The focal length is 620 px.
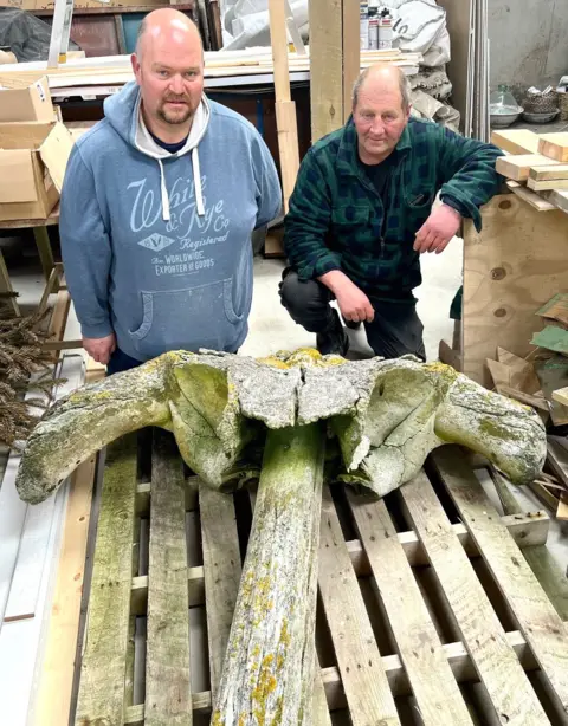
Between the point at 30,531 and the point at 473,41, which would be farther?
the point at 473,41

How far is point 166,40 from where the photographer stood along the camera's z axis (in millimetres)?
2039

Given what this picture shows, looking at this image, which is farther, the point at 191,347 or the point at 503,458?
the point at 191,347

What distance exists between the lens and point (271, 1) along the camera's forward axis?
163 inches

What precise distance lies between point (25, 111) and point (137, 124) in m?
1.58

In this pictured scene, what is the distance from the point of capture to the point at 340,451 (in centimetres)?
225

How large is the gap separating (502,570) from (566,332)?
3.43 feet

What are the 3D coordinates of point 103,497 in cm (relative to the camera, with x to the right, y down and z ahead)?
(-67, 50, 228)

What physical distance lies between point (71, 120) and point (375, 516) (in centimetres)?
410

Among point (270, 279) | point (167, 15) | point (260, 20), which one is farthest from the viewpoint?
point (260, 20)

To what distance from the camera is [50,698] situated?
5.68ft

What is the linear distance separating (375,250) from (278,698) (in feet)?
6.94

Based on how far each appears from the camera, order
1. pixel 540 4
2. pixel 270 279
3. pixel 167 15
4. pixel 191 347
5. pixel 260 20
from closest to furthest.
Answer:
pixel 167 15 → pixel 191 347 → pixel 270 279 → pixel 260 20 → pixel 540 4

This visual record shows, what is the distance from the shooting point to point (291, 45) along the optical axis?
520cm

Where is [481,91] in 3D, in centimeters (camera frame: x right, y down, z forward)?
(208, -287, 651)

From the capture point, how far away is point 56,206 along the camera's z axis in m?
3.27

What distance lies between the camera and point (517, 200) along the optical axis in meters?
2.65

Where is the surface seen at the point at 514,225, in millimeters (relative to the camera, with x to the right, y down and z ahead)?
(1010, -605, 2701)

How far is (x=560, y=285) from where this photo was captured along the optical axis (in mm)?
2852

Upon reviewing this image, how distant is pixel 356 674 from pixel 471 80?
21.1ft

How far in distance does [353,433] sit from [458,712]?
821mm

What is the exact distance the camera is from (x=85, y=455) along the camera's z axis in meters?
2.26

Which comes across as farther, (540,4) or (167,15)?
(540,4)
